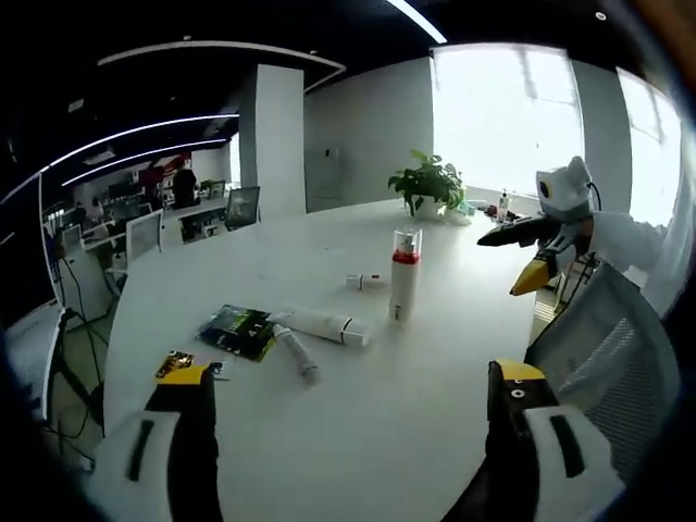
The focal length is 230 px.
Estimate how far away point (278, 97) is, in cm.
235.6
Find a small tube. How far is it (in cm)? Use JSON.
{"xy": [367, 282], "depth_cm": 48.3}
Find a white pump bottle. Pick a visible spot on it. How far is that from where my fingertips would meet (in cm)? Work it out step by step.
Where the fingertips would meet: pixel (348, 348), depth ≈ 12.4 cm
White pump bottle: pixel (405, 272), depth ≈ 33.4 cm
Ahead = object depth − fingertip depth = 33.4 − 12.4 = 21.0 cm
Right of the fingertips ≈ 8.1 cm
Down from the fingertips ≈ -3.2 cm
Total distance = √(ahead² + right² + down²) = √(21.0² + 8.1² + (-3.2)²) = 22.7 cm
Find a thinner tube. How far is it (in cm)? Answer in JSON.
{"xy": [296, 350], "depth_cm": 28.8}
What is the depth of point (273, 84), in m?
2.225
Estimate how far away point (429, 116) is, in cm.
224.0
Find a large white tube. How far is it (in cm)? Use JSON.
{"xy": [326, 323], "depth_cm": 35.0}
